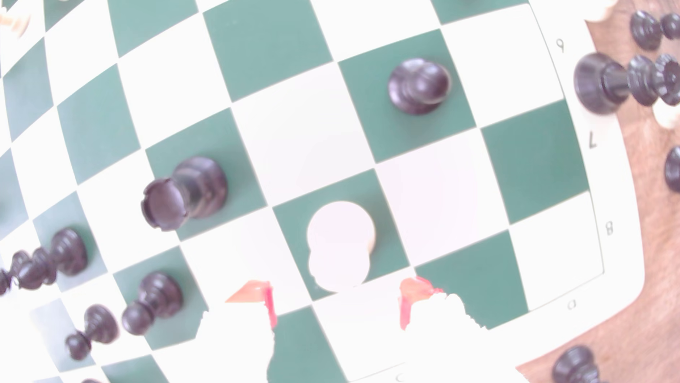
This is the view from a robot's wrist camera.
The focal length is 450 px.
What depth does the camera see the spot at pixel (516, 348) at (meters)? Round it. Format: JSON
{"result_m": 0.16}
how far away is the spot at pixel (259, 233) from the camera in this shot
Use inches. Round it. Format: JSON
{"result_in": 6}
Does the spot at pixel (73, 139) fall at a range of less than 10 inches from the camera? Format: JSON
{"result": true}
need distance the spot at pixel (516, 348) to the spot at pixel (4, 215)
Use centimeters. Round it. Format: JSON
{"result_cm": 24}
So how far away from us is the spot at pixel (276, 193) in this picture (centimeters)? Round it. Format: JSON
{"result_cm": 15}
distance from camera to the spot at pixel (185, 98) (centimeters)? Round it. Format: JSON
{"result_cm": 14}
